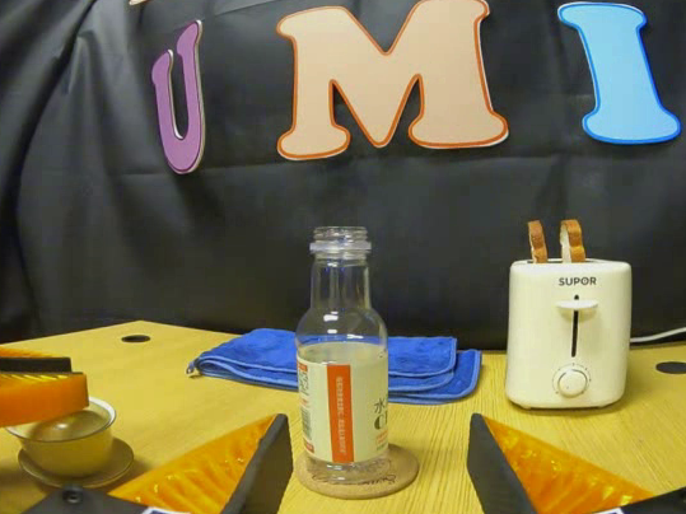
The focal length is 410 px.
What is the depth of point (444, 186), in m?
0.565
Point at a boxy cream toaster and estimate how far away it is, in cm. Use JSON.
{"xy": [567, 295], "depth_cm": 33.0}
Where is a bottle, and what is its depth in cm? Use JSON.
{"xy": [340, 330], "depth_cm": 22.7}
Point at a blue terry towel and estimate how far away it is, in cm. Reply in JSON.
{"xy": [255, 359], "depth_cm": 48.4}
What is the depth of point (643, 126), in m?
0.476
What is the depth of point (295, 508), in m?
0.204
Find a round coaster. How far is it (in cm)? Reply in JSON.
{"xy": [402, 461], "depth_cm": 26.4}
